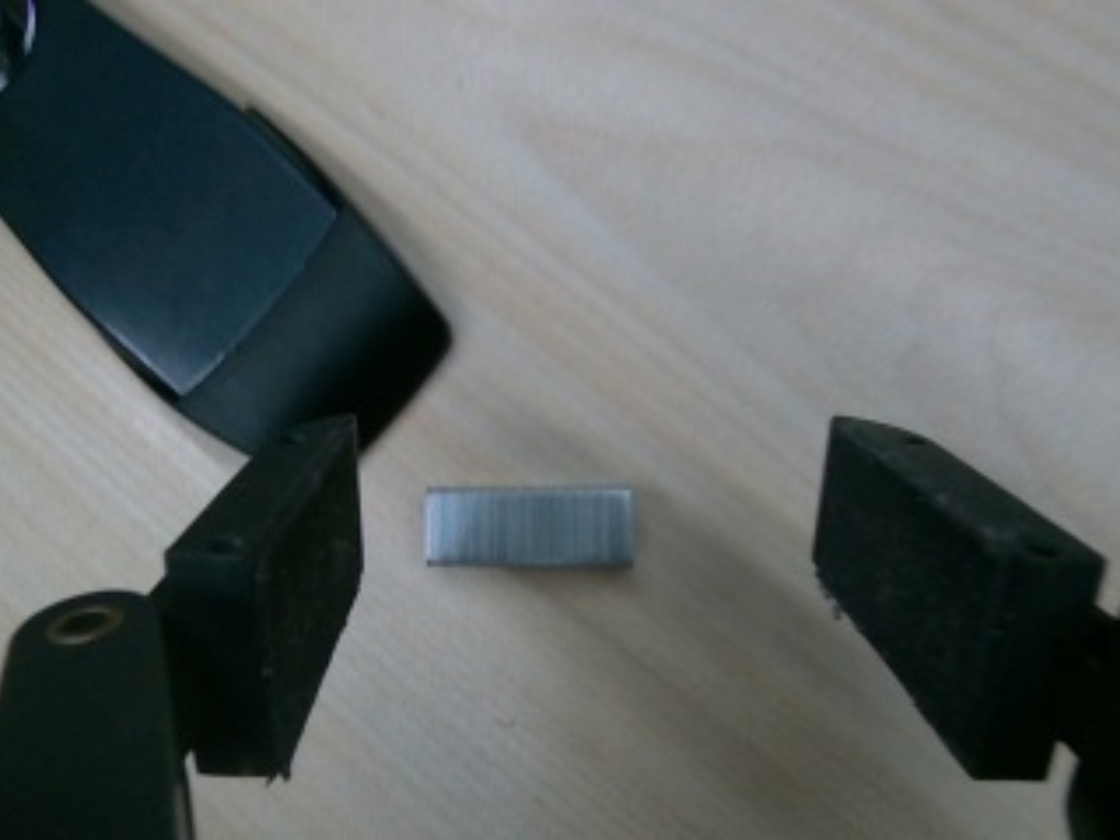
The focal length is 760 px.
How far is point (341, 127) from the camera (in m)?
0.148
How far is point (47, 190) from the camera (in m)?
0.141
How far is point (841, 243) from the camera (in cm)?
13.1
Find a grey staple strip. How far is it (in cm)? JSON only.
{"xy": [495, 526], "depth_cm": 12.3}
